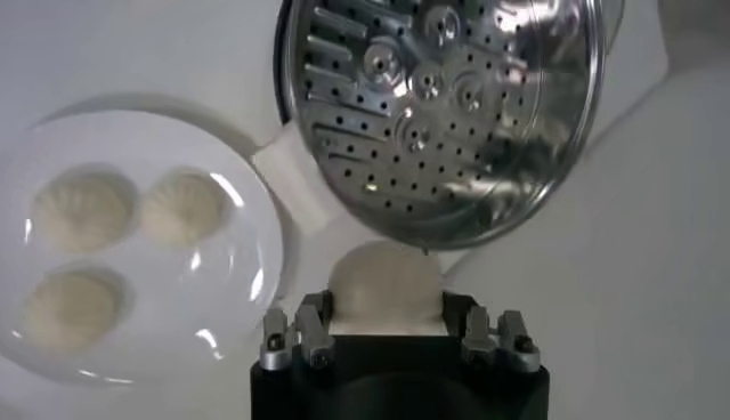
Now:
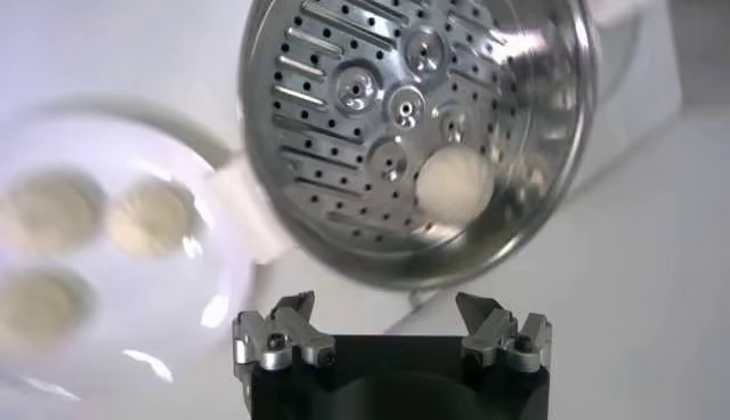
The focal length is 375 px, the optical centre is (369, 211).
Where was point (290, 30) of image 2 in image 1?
[316, 9]
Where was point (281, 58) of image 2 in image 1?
[308, 38]
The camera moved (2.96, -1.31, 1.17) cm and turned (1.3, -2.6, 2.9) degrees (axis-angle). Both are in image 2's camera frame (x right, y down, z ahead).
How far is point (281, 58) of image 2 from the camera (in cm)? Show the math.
Match in image 1: (308, 38)
Lens distortion: small
With the camera's turn undone = (308, 38) rotated by (-1.3, 2.6, -2.9) degrees = (318, 52)
Shift in x = 318 - 281 = 37 px
Pixels from centre = 318 - 369 = -51 px
Depth = (focal length · move right - pixels from centre · move ahead) / shift = (375 · 2.96 - (-51) · 1.17) / 37 = (1110 - (-59.67)) / 37 = 1169.67 / 37 = 31.6 cm
